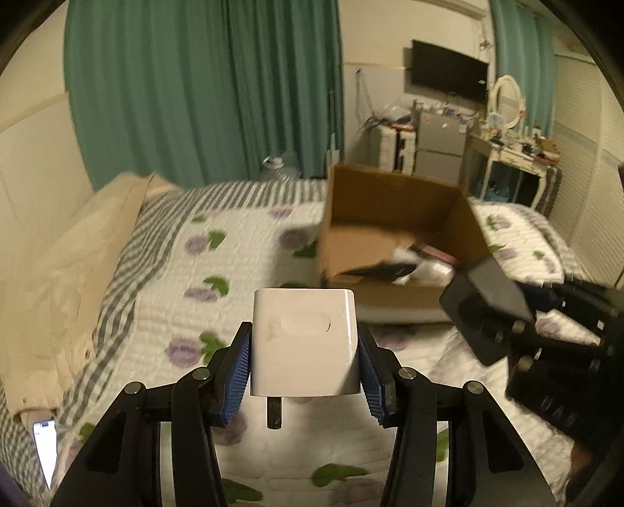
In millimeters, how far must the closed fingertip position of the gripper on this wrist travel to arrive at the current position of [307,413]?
138

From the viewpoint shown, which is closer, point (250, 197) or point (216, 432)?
point (216, 432)

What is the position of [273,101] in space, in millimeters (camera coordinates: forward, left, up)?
(1737, 256, 1451)

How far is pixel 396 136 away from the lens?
4.571 feet

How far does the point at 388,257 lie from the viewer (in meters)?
0.354

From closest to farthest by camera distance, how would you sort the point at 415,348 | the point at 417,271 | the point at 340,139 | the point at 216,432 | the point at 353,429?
the point at 216,432
the point at 353,429
the point at 415,348
the point at 417,271
the point at 340,139

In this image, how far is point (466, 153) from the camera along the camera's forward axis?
5.116ft

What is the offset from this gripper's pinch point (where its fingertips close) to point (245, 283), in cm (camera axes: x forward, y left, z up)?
(20.0, 7.9, 1.2)

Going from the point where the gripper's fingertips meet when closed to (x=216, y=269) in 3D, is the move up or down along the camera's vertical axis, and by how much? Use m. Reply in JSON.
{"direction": "up", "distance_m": 0.031}

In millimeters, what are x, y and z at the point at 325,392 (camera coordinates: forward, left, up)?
(88, -9, -51)

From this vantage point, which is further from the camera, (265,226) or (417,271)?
(265,226)

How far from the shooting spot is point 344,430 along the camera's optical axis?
0.647 feet

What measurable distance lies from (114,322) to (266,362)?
10.42 inches

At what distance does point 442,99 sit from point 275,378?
2.277m

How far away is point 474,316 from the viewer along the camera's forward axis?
0.119 metres

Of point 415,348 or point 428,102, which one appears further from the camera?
point 428,102

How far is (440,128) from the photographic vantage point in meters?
1.304

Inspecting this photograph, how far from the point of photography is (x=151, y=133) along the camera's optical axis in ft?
2.943

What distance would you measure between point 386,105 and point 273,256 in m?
1.935

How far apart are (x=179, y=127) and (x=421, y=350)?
1.487 m

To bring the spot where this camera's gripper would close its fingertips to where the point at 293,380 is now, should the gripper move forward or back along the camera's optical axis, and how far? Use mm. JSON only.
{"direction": "back", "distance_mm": 41}

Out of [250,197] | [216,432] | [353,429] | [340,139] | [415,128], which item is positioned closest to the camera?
[216,432]

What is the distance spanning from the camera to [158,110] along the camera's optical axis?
876mm

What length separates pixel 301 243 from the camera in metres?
0.378

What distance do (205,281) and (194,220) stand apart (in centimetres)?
15.2

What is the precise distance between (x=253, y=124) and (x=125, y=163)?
1385mm

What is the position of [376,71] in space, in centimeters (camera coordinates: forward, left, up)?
(139.7, -59.9, 158.7)
